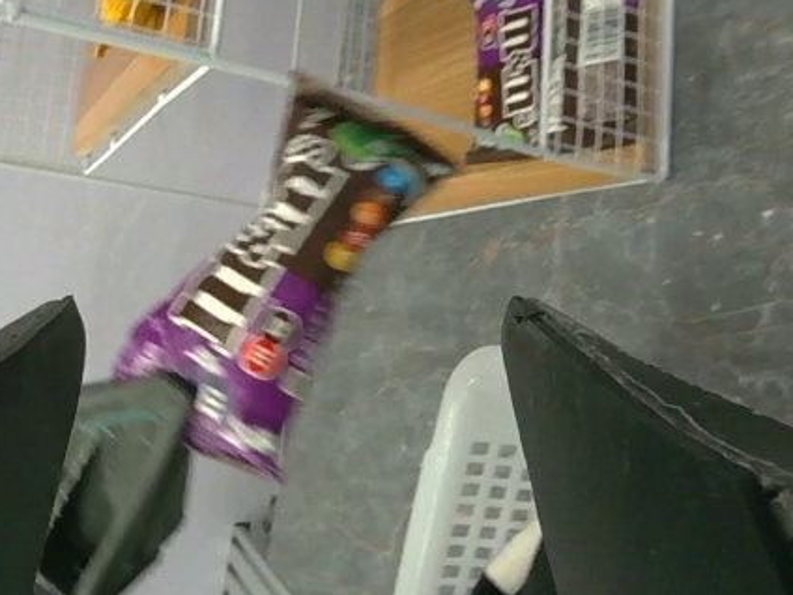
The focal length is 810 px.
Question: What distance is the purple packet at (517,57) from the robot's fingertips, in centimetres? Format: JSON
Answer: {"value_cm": 36.9}

